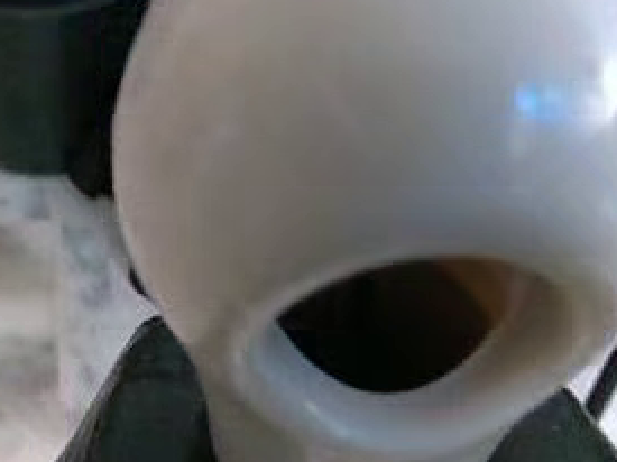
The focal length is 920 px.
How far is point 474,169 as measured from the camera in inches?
2.20

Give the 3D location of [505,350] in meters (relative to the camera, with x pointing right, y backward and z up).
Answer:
(0.013, -0.060, -0.008)

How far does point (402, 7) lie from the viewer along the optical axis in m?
0.053

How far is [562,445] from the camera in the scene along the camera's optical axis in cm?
7.2

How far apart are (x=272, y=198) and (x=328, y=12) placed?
0.012m

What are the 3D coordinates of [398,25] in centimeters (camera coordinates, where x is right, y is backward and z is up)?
(0.5, -5.4, 1.2)

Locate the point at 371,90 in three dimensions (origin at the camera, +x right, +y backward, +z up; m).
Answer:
(0.004, -0.054, 0.008)

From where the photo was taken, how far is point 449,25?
5.4 centimetres

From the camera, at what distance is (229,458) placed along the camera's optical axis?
0.068 m

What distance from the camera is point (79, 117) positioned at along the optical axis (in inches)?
38.56

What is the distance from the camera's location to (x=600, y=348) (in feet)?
0.201

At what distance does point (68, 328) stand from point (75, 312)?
0.020 metres

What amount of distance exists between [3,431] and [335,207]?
0.877 metres

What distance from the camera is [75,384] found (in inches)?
35.52

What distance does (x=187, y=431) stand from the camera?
75 mm
